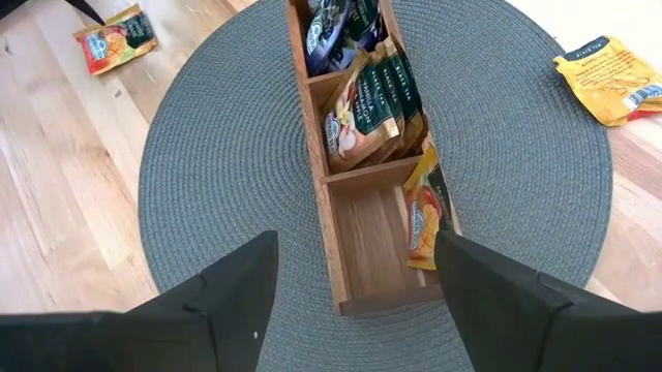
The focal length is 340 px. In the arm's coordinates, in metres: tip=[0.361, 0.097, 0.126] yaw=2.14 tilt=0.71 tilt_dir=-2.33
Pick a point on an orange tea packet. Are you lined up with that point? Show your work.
Orange tea packet: at (424, 187)
Where the gripper would land, going straight down: (383, 274)
Offset right in the image: about 0.029 m
Offset up in the image: about 0.048 m
Image right, in the arm's axes = (cos(yaw), sin(yaw)) = (cos(2.14), sin(2.14)) = (-0.539, 0.842)
Image up, in the arm's axes = (-sin(yaw), cos(yaw)) = (-0.842, -0.539)
Move = offset right * image right + offset up * image up = 0.029 * (-0.539, 0.842) + 0.048 * (-0.842, -0.539) = (-0.056, -0.001) m
Goal = tip + move = (0.361, 0.097) + (-0.056, -0.001) = (0.305, 0.096) m
Distance to move = sqrt((-0.056)^2 + (-0.001)^2) = 0.056 m
Lined up (within 0.02 m)? 0.056 >= 0.02, so no
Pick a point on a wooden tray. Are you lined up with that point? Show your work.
Wooden tray: at (375, 284)
Where the gripper would land, going straight down: (383, 274)
Offset right in the image: about -0.005 m
Offset up in the image: about -0.006 m
Image right, in the arm's axes = (cos(yaw), sin(yaw)) = (cos(2.14), sin(2.14)) = (-0.539, 0.842)
Image up, in the arm's axes = (-sin(yaw), cos(yaw)) = (-0.842, -0.539)
Move = offset right * image right + offset up * image up = -0.005 * (-0.539, 0.842) + (-0.006) * (-0.842, -0.539) = (0.008, -0.001) m
Goal = tip + move = (0.361, 0.097) + (0.008, -0.001) = (0.369, 0.096) m
Distance to move = sqrt(0.008^2 + (-0.001)^2) = 0.008 m
Lined up (within 0.02 m)? 0.008 < 0.02, so yes
